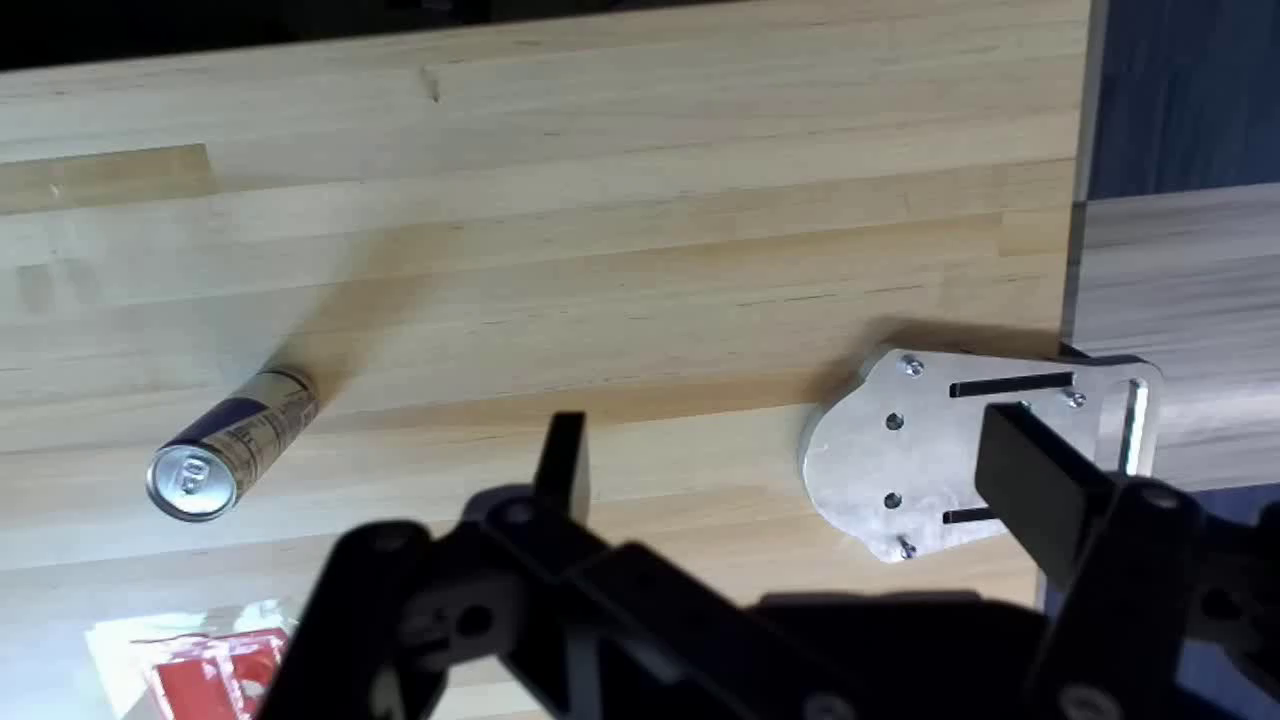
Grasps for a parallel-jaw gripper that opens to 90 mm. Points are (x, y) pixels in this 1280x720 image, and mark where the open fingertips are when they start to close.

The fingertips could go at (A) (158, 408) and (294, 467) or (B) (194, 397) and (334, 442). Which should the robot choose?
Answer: A

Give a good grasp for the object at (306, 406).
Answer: [[167, 419], [264, 498]]

